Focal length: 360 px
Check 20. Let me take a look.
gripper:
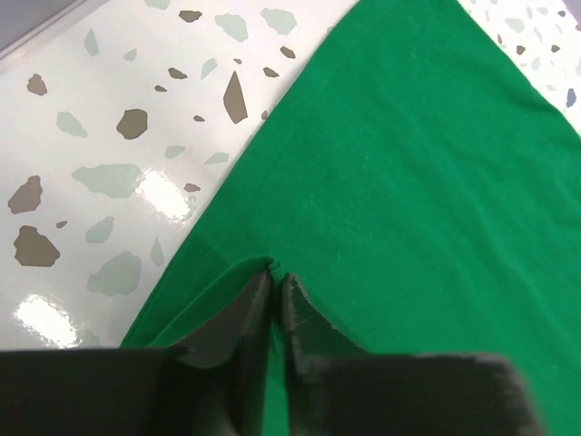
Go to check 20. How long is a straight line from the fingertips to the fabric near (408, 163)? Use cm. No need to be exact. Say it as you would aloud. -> Fifteen centimetres.
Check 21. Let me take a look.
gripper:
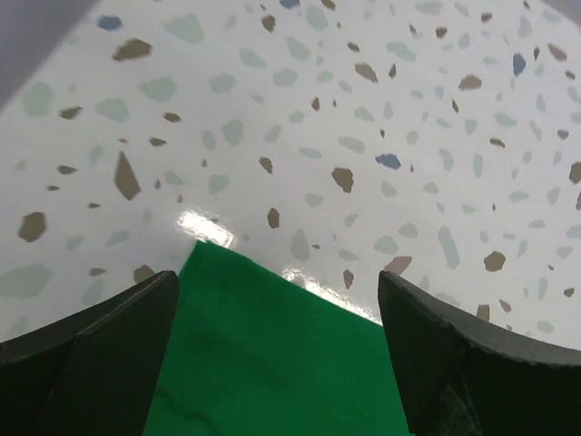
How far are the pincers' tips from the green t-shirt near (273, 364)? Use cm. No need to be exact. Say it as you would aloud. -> Ten centimetres.
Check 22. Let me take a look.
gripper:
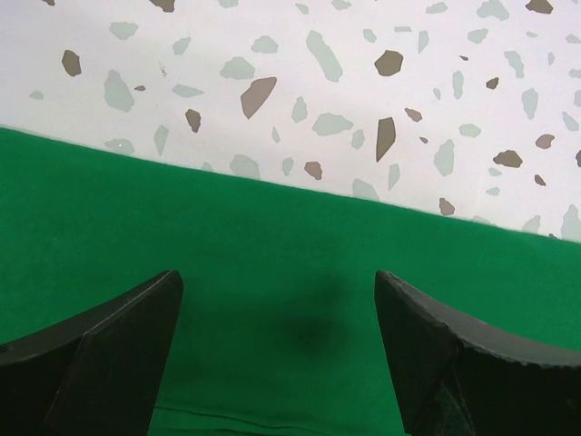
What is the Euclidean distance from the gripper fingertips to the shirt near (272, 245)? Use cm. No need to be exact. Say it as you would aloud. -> Three centimetres.
